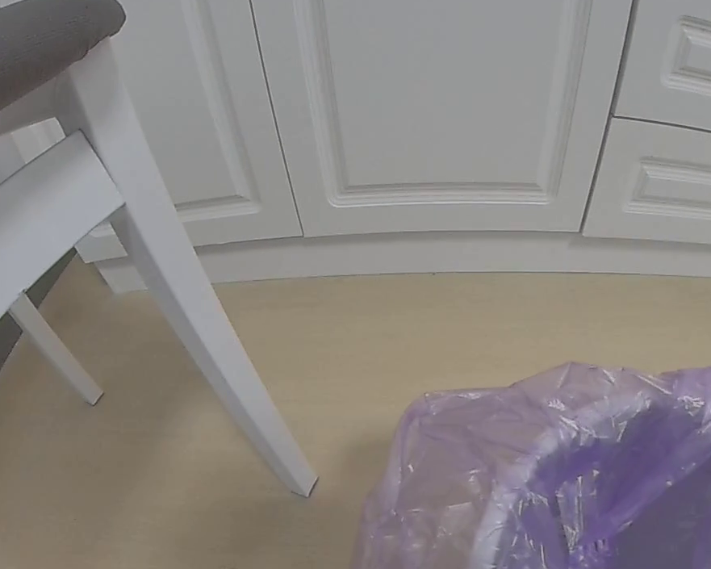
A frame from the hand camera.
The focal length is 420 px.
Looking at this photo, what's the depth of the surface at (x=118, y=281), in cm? About 73.7 cm.
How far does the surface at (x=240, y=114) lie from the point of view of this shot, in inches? About 20.0 in.
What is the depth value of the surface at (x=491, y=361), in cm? About 51.5 cm.
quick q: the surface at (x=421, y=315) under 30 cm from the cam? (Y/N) N.
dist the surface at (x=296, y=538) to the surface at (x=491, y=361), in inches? About 12.7 in.
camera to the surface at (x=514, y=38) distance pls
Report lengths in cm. About 41.3 cm.
